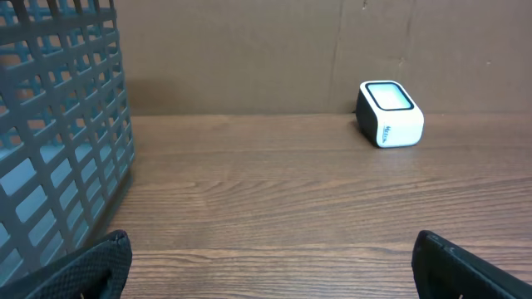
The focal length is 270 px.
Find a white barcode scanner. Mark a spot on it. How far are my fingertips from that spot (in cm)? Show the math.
Where the fingertips would meet: at (264, 245), depth: about 9.5 cm
White barcode scanner: at (391, 120), depth: about 46.0 cm
Ahead = object depth - fingertip depth = 46.0 - 9.5 = 36.5 cm
Right of the fingertips: about 21.3 cm
Down from the fingertips: about -8.5 cm
Straight-line distance = sqrt(ahead^2 + right^2 + down^2) = sqrt(36.5^2 + 21.3^2 + (-8.5)^2) = 43.1 cm
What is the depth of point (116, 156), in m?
0.327
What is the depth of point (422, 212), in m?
0.348
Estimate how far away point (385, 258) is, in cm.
28.6
